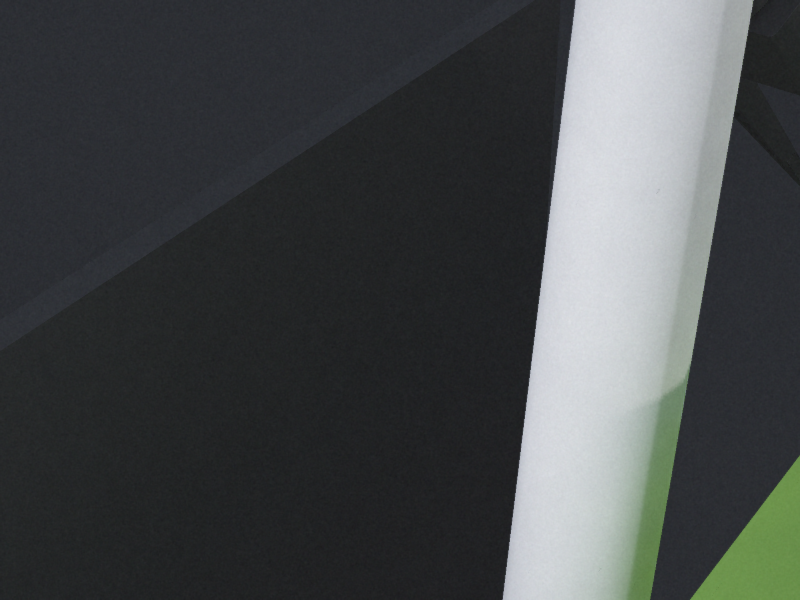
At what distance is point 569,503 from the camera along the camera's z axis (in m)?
0.556

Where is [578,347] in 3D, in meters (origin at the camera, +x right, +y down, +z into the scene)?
(0.053, 0.014, 0.531)

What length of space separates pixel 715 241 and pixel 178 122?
2.741ft

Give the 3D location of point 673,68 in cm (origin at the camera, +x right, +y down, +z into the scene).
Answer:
(7.4, -6.3, 48.3)

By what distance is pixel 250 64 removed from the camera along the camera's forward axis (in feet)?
9.394

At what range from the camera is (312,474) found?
123.9 cm

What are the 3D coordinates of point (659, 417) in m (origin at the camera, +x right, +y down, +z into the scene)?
(0.079, 0.036, 0.543)

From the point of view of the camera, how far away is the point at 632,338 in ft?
1.720

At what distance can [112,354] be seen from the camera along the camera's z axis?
3.300ft

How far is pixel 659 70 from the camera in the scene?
1.588ft

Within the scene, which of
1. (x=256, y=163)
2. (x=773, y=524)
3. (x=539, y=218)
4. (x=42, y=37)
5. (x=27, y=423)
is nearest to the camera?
(x=773, y=524)

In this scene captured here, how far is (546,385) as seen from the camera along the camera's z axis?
0.547 meters

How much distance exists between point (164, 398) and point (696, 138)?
2.025 ft

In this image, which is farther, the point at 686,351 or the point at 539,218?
the point at 539,218

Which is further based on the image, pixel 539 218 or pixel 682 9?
pixel 539 218

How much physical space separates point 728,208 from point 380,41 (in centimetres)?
69.9

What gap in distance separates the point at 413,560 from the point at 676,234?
3.087 feet

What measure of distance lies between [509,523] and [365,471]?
11.19 inches

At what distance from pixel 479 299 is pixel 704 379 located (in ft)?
3.095

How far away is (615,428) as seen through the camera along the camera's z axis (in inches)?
21.24

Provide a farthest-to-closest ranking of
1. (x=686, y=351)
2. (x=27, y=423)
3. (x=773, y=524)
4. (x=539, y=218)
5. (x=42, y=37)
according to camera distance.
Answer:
1. (x=42, y=37)
2. (x=539, y=218)
3. (x=27, y=423)
4. (x=686, y=351)
5. (x=773, y=524)

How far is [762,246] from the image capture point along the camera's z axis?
2.459 m

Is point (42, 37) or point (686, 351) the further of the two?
point (42, 37)
